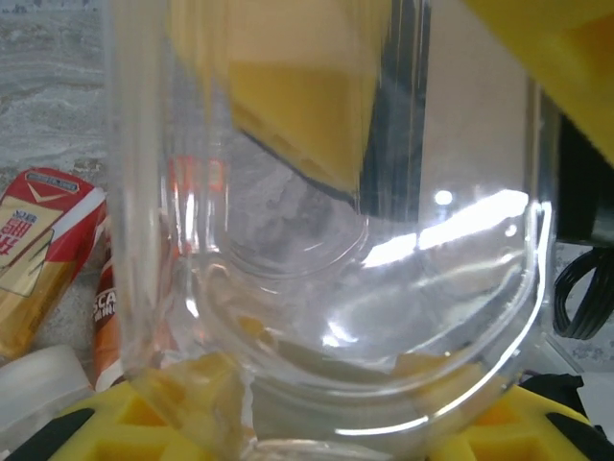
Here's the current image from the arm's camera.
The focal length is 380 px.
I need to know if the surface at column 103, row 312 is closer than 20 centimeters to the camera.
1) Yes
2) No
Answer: 2
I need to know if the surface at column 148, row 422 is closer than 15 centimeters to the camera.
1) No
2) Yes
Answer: 2
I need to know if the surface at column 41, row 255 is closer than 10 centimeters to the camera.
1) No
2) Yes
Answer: 1
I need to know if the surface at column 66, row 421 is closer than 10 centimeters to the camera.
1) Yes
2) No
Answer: 1
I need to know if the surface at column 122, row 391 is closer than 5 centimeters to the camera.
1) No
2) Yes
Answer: 1
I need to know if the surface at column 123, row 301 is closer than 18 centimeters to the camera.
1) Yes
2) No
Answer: 2
